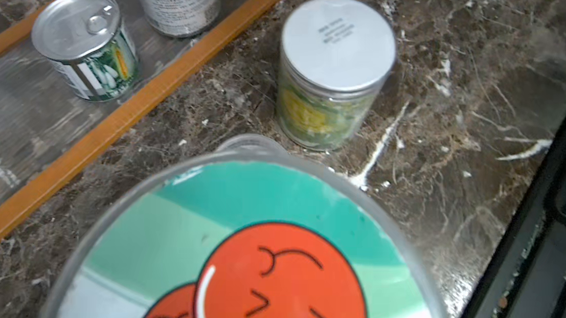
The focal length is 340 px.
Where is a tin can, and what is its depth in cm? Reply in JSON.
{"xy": [80, 37], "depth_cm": 29.0}
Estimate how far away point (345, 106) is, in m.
0.25
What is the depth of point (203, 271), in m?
0.06
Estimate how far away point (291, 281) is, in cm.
6.3
